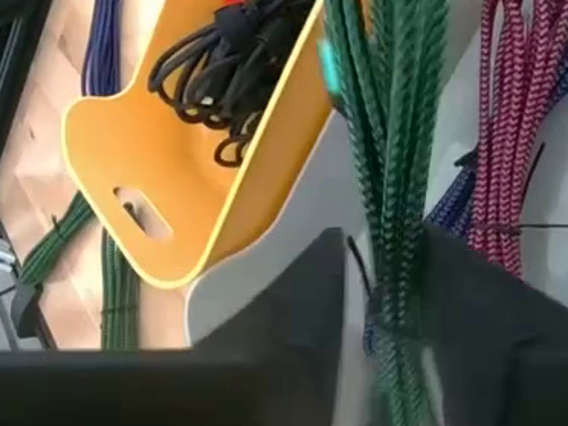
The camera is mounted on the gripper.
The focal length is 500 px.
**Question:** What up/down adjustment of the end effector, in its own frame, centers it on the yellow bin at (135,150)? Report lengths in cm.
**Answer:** down 3.3 cm

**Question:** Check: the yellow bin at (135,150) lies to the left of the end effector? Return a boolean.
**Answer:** true

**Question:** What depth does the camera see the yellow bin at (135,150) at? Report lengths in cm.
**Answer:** about 26.9 cm

